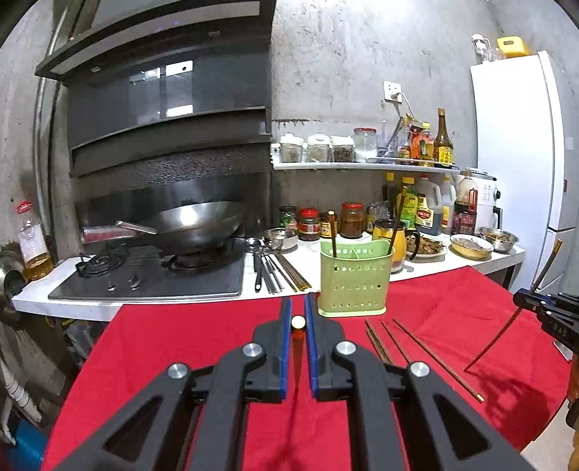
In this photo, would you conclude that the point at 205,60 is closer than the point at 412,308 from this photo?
No

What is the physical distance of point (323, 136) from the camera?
73.5 centimetres

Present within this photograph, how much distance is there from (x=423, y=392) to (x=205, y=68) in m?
0.932

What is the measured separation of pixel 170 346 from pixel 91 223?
846 millimetres

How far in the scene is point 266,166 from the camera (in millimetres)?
846

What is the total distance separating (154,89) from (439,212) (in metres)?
1.232

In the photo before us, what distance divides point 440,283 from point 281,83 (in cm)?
84.5

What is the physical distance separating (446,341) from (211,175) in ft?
2.828

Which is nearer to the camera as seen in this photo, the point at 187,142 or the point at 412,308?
the point at 412,308

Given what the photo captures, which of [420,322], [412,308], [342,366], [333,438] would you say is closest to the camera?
[342,366]

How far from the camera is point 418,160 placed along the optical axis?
2.583 feet

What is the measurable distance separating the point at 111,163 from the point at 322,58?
92.1cm

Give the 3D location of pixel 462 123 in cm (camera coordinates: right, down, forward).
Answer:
(87.5, -58.5, 87.5)

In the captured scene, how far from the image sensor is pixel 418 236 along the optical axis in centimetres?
55.2

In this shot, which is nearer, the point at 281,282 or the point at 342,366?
the point at 342,366

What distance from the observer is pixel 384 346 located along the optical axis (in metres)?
0.339

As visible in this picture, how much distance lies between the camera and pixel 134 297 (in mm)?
494

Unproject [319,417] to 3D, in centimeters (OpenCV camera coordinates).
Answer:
(3.7, 22.9, 23.5)

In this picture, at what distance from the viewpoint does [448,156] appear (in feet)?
2.589

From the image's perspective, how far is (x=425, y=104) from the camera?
32.83 inches

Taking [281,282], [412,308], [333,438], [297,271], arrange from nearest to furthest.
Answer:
1. [333,438]
2. [412,308]
3. [281,282]
4. [297,271]

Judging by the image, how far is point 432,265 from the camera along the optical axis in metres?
0.626

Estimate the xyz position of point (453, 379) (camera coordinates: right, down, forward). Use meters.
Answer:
(0.249, 0.215, 0.247)
